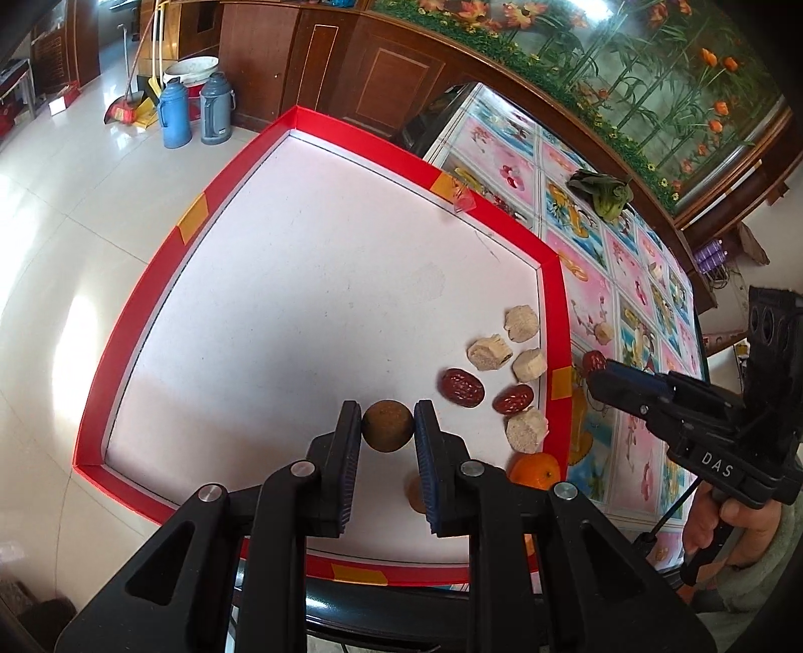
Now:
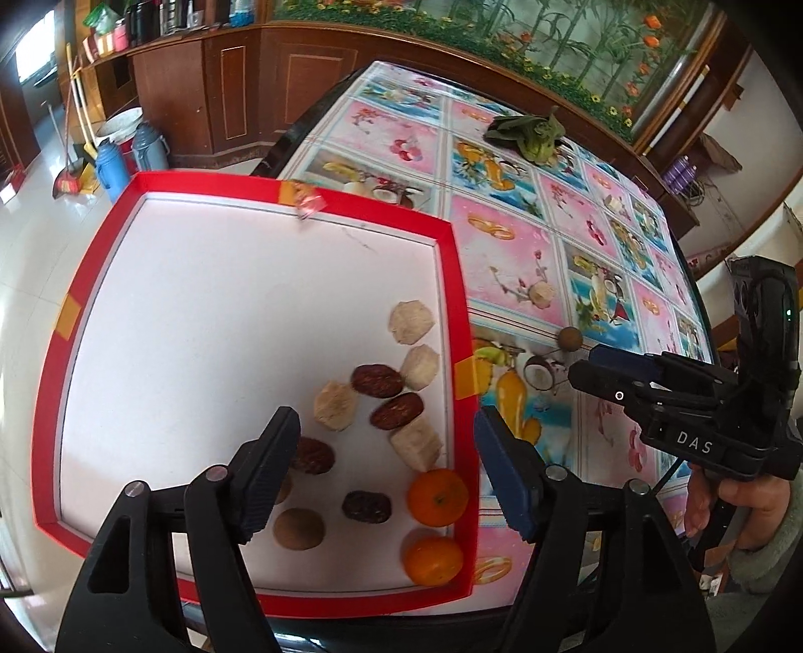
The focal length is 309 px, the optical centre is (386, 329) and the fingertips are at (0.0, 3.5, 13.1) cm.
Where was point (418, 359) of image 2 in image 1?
[536, 357]
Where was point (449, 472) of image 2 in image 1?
[551, 457]
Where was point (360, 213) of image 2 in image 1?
[494, 223]
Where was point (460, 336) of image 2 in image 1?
[560, 348]
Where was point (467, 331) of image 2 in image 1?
[567, 345]
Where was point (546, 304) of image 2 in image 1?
[605, 342]
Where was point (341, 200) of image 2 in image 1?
[485, 207]
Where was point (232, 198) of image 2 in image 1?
[385, 168]
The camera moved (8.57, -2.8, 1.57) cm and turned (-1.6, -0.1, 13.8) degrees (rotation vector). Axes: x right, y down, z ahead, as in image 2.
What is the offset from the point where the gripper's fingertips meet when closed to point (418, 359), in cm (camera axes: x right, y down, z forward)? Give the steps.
In image 1: (536, 357)
Lens distortion: too large to triangulate
Depth by eye ≈ 17.7 cm
Right of the camera = (x − centre x) × depth ÷ focal length = (418 − 386) × 17.7 ÷ 309 = 1.8 cm
Down from the camera = (y − centre y) × depth ÷ focal length = (359 − 329) × 17.7 ÷ 309 = 1.7 cm
Offset = (right, down, depth) − fingertips = (1.8, 1.7, 17.7) − (0.0, 3.5, 13.1) = (1.8, -1.8, 4.6) cm
Between the fingers? no
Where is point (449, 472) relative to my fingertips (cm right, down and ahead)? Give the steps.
In image 1: (551, 457)
Lens distortion: too large to triangulate
Depth by eye ≈ 15.0 cm
Right of the camera ≈ 3.4 cm
Down from the camera ≈ 7.6 cm
Offset = (right, down, depth) − fingertips = (3.4, 7.6, 15.0) − (0.0, 3.5, 13.1) = (3.4, 4.1, 1.9) cm
Between the fingers? no
